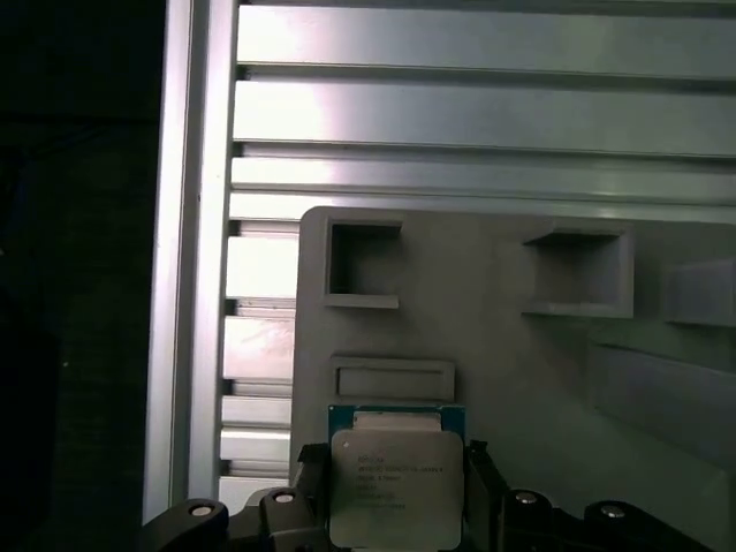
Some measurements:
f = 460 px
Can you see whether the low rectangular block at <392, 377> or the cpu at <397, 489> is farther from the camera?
The low rectangular block

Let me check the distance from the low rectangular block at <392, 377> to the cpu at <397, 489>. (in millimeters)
Approximately 72 millimeters

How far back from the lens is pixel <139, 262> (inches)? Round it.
Approximately 42 inches

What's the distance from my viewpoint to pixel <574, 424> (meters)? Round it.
Approximately 0.22 meters

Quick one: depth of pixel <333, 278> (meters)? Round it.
Approximately 0.20 meters

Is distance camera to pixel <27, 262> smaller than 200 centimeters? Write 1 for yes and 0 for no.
1

